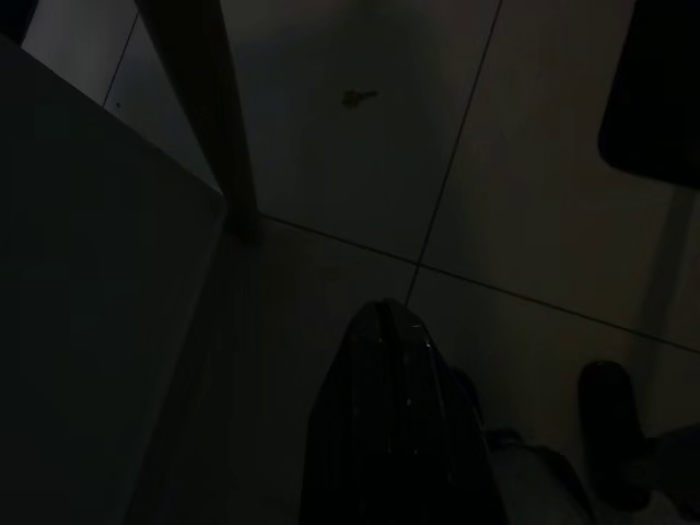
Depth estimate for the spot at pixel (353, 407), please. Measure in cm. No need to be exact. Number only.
7

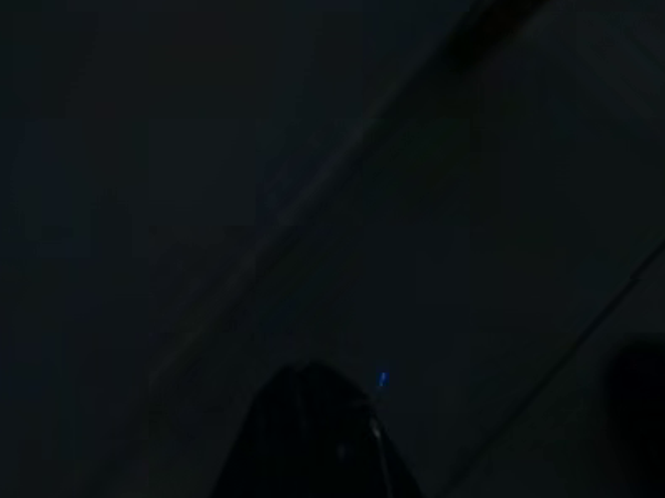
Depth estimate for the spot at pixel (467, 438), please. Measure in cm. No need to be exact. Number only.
65

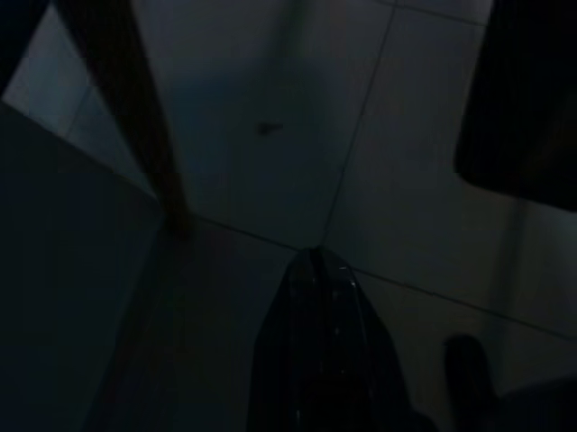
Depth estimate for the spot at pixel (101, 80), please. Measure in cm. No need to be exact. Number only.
30

